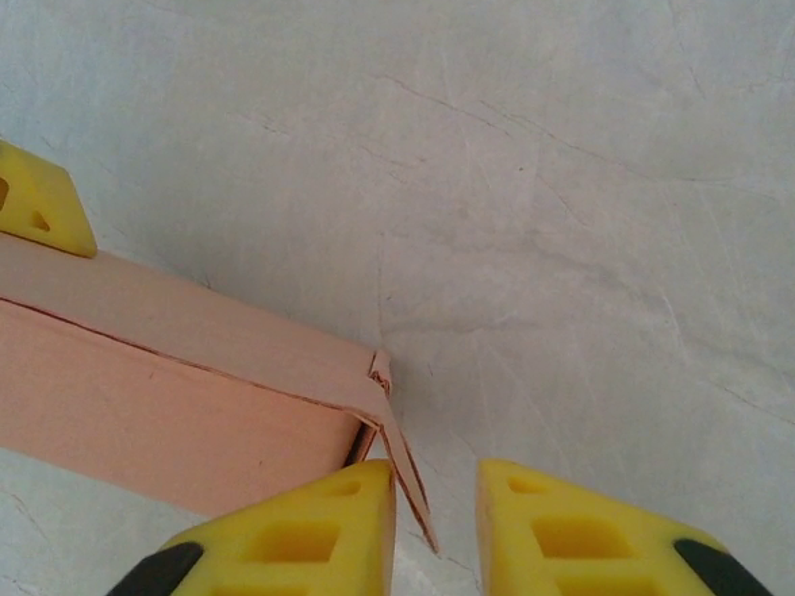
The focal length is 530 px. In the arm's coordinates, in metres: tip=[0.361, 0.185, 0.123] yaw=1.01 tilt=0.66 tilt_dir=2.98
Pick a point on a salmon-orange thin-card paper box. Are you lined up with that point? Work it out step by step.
Salmon-orange thin-card paper box: pixel (172, 392)
Where the gripper would land if lowered vertically: (519, 419)
Gap right in the picture ≈ -0.053 m
Gap up in the picture ≈ 0.016 m
Picture right, in the arm's axes = (cos(yaw), sin(yaw)) = (cos(1.01), sin(1.01)) = (0.532, 0.847)
Picture up, in the arm's axes = (-sin(yaw), cos(yaw)) = (-0.847, 0.532)
Move = gap right · picture right + gap up · picture up = -0.053 · (0.532, 0.847) + 0.016 · (-0.847, 0.532) = (-0.042, -0.036) m
New position = tip + move = (0.361, 0.185) + (-0.042, -0.036) = (0.319, 0.149) m
Distance to move = √((-0.042)² + (-0.036)²) = 0.055 m
Lined up (within 0.02 m)? 0.055 ≥ 0.02, so no
